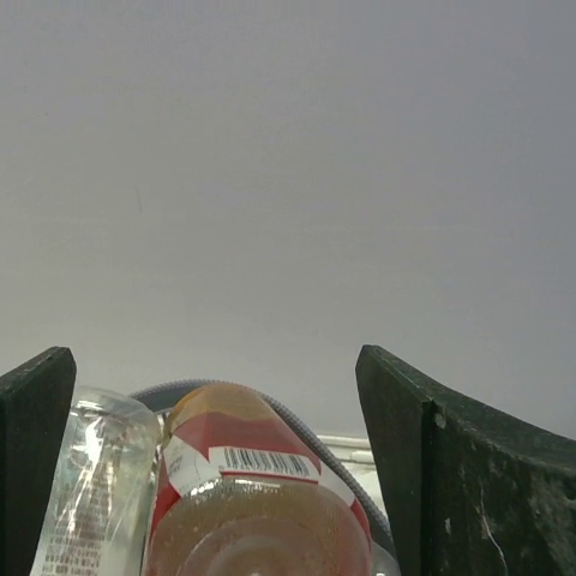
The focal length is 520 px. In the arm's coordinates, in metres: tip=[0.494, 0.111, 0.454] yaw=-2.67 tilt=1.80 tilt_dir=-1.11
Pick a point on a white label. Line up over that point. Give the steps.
White label: at (234, 459)
Where the gripper would land: (224, 437)
Offset right in the image ≈ 0.004 m
Offset up in the image ≈ -0.012 m
Image right, in the arm's axes = (cos(yaw), sin(yaw)) = (cos(-2.67), sin(-2.67)) = (-0.891, -0.454)
Image up, in the arm's axes = (-sin(yaw), cos(yaw)) = (0.454, -0.891)
Move = offset right × image right + offset up × image up = 0.004 × (-0.891, -0.454) + (-0.012) × (0.454, -0.891) = (-0.009, 0.009) m
New position = tip + move = (0.494, 0.111) + (-0.009, 0.009) = (0.485, 0.120) m
Distance to move = √((-0.009)² + 0.009²) = 0.013 m
Lined up already (within 0.02 m)? 0.013 < 0.02, so yes
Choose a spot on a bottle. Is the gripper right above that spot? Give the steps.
Bottle: at (259, 515)
Where the gripper would land: (224, 437)
Offset right in the image ≈ 0.011 m
Offset up in the image ≈ -0.029 m
Image right, in the arm's axes = (cos(yaw), sin(yaw)) = (cos(-2.67), sin(-2.67)) = (-0.891, -0.454)
Image up, in the arm's axes = (-sin(yaw), cos(yaw)) = (0.454, -0.891)
Move = offset right × image right + offset up × image up = 0.011 × (-0.891, -0.454) + (-0.029) × (0.454, -0.891) = (-0.023, 0.021) m
New position = tip + move = (0.494, 0.111) + (-0.023, 0.021) = (0.471, 0.132) m
Distance to move = √((-0.023)² + 0.021²) = 0.031 m
Lined up (within 0.02 m)? 0.031 ≥ 0.02, so no
